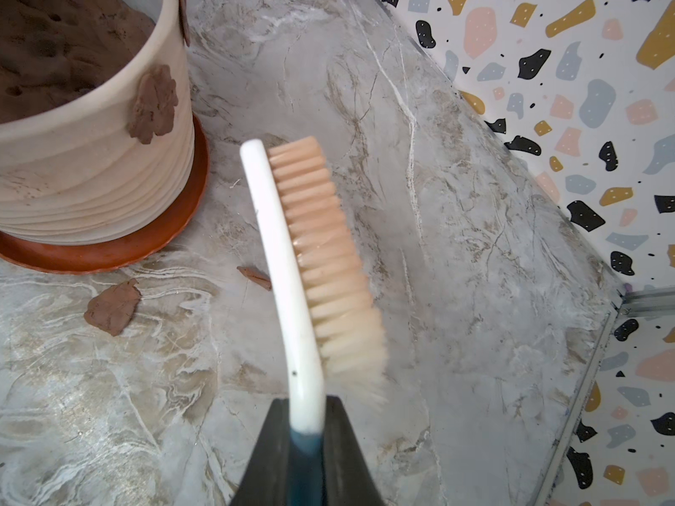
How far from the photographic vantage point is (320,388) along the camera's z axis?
0.074 meters

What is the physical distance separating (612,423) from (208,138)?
2.065 feet

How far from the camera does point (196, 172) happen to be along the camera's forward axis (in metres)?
0.277

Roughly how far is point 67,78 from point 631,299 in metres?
0.781

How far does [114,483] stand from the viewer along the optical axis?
8.48 inches

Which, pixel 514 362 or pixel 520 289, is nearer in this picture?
pixel 514 362

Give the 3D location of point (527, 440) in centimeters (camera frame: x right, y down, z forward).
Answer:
(23.0, 21.5, 37.6)

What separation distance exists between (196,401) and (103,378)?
0.269 feet

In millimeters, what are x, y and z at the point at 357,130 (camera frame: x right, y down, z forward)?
(25, -161, 402)

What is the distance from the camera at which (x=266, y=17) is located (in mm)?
395

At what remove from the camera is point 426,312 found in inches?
14.48

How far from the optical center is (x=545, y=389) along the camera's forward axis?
1.332 ft

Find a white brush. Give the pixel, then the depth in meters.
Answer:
(303, 245), 0.090 meters

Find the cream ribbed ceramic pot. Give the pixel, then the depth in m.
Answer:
[40,176], 0.130 m

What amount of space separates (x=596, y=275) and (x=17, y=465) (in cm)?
73.7

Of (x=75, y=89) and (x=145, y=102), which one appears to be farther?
(x=75, y=89)

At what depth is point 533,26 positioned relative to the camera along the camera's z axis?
426 mm

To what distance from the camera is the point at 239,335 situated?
0.915ft
